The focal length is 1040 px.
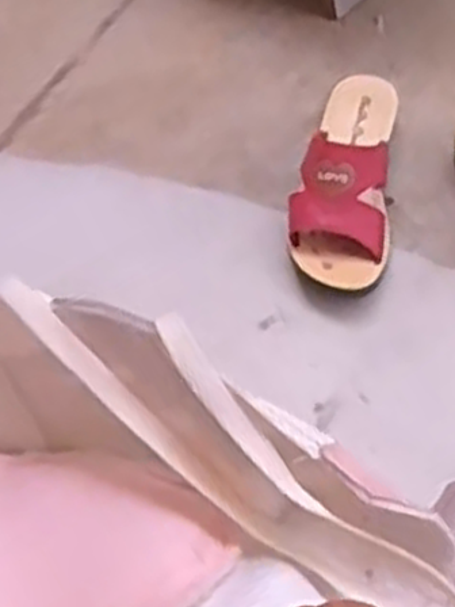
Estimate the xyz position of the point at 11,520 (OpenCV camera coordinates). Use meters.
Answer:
(-0.073, 0.074, 0.351)

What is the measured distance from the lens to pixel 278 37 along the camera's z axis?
3.420 feet

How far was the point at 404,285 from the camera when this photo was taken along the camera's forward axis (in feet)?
2.903

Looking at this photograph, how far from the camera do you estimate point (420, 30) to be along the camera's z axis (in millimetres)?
1020

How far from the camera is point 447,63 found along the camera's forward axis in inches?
39.15

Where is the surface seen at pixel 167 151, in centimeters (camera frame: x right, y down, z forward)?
(-5.6, -14.1, 97.9)

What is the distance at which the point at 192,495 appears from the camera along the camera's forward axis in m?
0.348

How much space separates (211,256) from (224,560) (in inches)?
23.74

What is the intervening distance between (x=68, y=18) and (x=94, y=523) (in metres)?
0.850

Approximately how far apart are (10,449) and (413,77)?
72.4 cm

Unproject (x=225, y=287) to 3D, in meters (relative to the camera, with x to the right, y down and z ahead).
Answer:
(-0.001, -0.013, 0.906)

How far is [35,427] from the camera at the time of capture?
1.205 feet

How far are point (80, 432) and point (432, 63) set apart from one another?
72.9cm

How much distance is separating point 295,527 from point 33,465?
9.7cm

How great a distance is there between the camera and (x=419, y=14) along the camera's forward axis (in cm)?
103.3

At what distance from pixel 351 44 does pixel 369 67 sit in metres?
0.035

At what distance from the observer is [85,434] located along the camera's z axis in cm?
37.0

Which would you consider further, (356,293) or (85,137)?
(85,137)

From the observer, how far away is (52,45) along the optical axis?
1.078m
